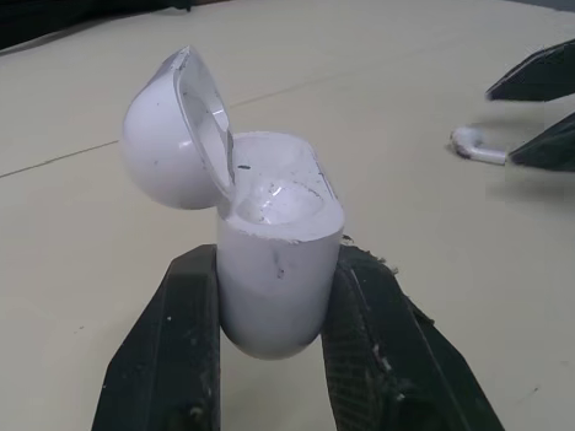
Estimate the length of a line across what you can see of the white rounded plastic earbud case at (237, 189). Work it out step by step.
Actual size ≈ 5.0 cm
Edge pixels: (162, 64), (320, 327)
Apparent size = √((320 - 162)² + (327 - 64)²) = 307 px
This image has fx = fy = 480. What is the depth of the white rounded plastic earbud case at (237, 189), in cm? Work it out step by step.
Distance = focal length × actual size / apparent size = 480 × 5.0 / 307 = 7.8 cm
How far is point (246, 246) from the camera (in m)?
0.074
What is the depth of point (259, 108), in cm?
31.4
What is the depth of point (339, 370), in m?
0.074
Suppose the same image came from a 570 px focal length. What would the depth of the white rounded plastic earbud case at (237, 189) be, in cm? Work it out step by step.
Distance = focal length × actual size / apparent size = 570 × 5.0 / 307 = 9.3 cm
